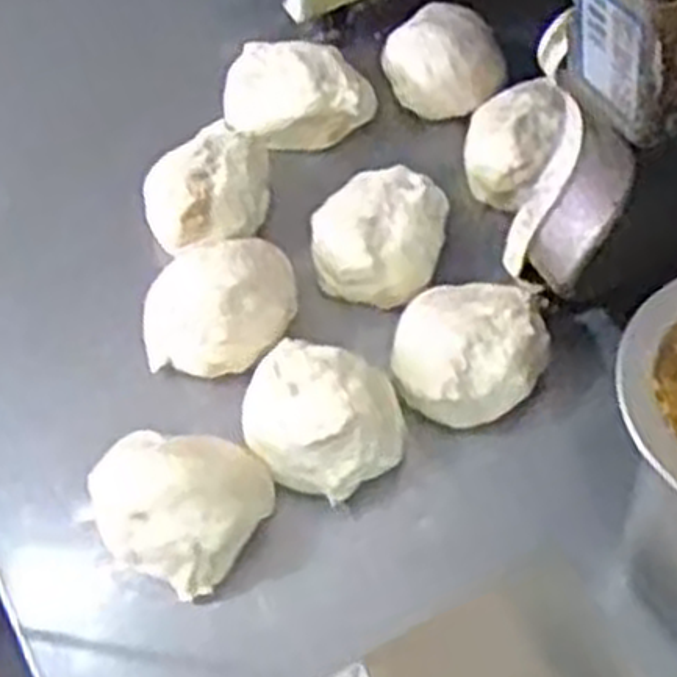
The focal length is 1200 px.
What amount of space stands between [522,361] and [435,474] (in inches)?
2.64

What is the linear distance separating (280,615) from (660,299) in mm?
218

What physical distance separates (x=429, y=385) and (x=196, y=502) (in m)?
0.118

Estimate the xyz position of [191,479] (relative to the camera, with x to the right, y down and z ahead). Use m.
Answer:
(-0.062, 0.059, 0.520)

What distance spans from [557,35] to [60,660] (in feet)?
1.106

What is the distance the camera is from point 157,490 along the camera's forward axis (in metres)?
0.522

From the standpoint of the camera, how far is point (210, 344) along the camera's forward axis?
0.570m

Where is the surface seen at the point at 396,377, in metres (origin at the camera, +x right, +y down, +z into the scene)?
(0.027, 0.018, 0.572)

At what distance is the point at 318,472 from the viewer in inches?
21.29

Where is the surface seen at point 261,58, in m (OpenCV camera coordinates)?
(-0.043, -0.158, 0.669)

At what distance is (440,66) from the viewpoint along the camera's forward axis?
0.657 m

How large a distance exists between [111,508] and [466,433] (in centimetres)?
16.9

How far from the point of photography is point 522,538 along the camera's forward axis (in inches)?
21.49

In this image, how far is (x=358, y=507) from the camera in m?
0.562

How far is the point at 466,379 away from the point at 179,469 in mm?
134

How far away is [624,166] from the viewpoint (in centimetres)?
51.0

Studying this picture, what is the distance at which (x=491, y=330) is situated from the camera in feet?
1.832

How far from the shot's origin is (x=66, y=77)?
38.07 inches
